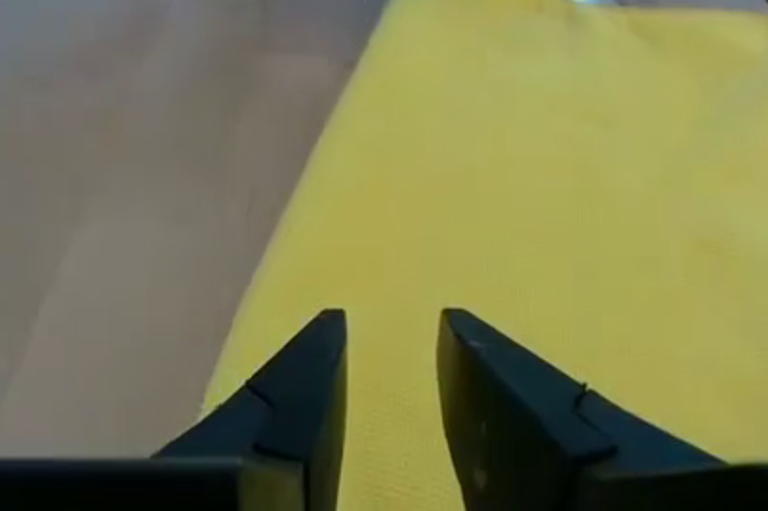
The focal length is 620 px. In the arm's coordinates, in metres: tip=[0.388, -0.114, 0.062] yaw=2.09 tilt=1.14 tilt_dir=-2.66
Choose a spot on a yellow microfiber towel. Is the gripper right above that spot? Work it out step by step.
Yellow microfiber towel: at (576, 178)
Going straight down, the gripper lands at: (354, 487)
Error right in the image: about 0.085 m
Error up in the image: about 0.116 m
Image right, in the arm's axes = (cos(yaw), sin(yaw)) = (cos(2.09), sin(2.09)) = (-0.496, 0.868)
Image up, in the arm's axes = (-sin(yaw), cos(yaw)) = (-0.868, -0.496)
Move = error right * image right + error up * image up = 0.085 * (-0.496, 0.868) + 0.116 * (-0.868, -0.496) = (-0.143, 0.016) m
Target = tip + move = (0.388, -0.114) + (-0.143, 0.016) = (0.245, -0.098) m
Distance to move = sqrt((-0.143)^2 + 0.016^2) = 0.144 m
Lined up (within 0.02 m)? 0.144 >= 0.02, so no
